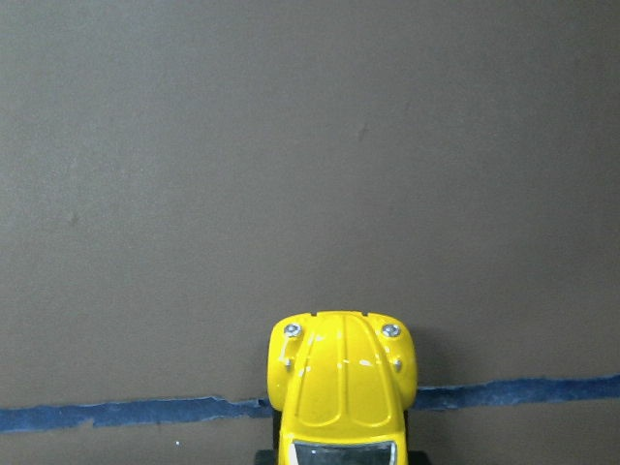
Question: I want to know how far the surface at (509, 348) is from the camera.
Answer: around 17.4 centimetres

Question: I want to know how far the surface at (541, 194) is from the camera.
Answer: around 17.9 centimetres

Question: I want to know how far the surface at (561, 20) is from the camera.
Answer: around 18.5 centimetres

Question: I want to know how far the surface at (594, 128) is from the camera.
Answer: around 18.0 centimetres

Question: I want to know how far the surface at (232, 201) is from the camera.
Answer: around 18.5 centimetres

